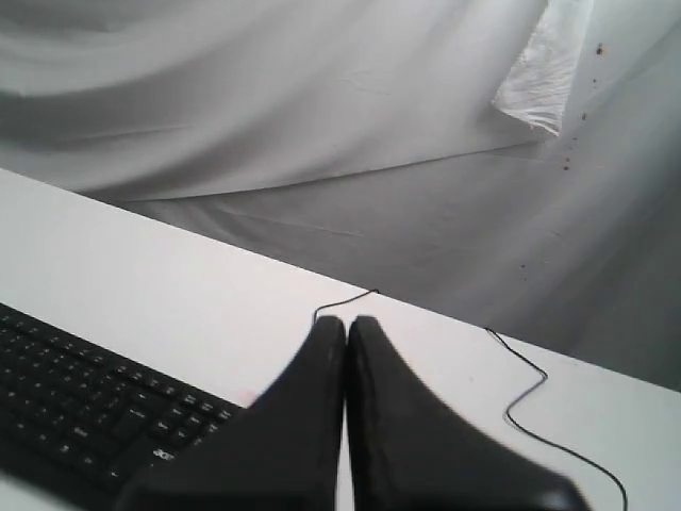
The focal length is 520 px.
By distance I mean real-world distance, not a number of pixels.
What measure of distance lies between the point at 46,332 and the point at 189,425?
203 mm

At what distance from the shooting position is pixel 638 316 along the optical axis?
1195 mm

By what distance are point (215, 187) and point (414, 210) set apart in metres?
0.538

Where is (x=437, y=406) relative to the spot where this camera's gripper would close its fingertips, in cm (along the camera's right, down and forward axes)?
(1.3, -0.8, -4.2)

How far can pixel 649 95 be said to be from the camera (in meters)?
1.048

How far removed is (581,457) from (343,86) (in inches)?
35.77

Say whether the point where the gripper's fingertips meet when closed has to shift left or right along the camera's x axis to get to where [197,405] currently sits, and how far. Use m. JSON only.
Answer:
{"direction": "left", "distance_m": 0.134}

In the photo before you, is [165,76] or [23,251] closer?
[23,251]

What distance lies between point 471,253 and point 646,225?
1.207 ft

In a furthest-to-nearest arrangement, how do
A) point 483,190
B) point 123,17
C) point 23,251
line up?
point 123,17 → point 483,190 → point 23,251

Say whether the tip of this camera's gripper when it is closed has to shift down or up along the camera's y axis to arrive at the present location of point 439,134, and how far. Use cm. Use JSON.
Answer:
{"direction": "up", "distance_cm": 25.8}

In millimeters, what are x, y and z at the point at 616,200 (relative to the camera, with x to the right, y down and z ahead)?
(592, -71, 1131)

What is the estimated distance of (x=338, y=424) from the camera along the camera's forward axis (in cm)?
7.7

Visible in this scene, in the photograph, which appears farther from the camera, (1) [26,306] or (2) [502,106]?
(2) [502,106]

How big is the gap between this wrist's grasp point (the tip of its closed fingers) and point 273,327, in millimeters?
560

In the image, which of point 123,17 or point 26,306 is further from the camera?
point 123,17

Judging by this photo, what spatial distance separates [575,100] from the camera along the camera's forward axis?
3.573 feet

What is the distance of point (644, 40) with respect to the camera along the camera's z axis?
3.337 ft

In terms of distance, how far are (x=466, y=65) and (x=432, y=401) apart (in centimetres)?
113.5

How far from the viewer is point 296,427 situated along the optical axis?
0.070 meters

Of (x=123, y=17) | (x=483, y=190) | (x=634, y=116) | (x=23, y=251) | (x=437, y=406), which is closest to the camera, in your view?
(x=437, y=406)

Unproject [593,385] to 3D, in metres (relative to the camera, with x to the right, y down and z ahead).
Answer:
(0.315, 0.189, 0.659)

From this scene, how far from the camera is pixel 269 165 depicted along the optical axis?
1342 millimetres

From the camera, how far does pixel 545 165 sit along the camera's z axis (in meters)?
1.149

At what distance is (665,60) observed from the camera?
101.9cm

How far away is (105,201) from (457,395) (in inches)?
49.78

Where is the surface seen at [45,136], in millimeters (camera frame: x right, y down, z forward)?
(-832, -274, 1496)
